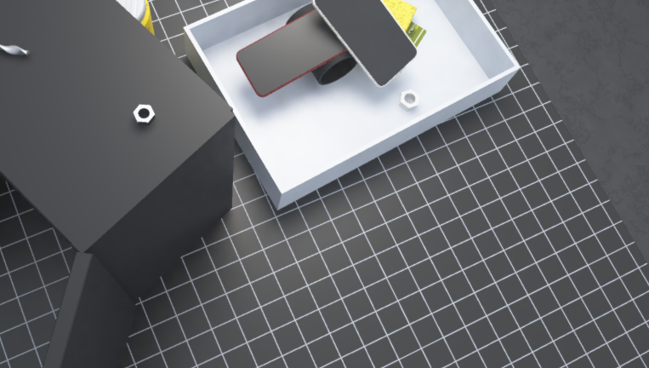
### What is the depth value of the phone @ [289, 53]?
36.2 inches

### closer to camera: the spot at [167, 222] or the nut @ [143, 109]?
the nut @ [143, 109]

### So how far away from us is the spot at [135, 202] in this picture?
23.2 inches

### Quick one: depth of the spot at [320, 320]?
34.9 inches

